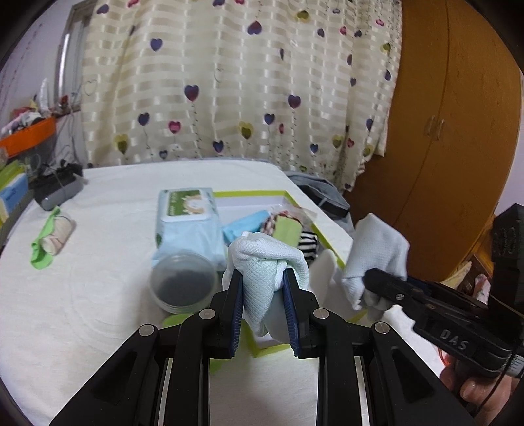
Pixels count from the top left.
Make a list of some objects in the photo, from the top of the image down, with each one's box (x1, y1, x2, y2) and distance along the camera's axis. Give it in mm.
gray bag: [286, 171, 354, 235], 823 mm
blue wet wipes pack: [152, 188, 226, 271], 231 mm
white box with green rim: [213, 190, 345, 356], 378 mm
blue cloth: [222, 210, 270, 246], 296 mm
light green cloth: [272, 216, 302, 248], 276 mm
black and white striped cloth: [297, 231, 319, 262], 282 mm
round clear plastic container: [150, 252, 220, 314], 178 mm

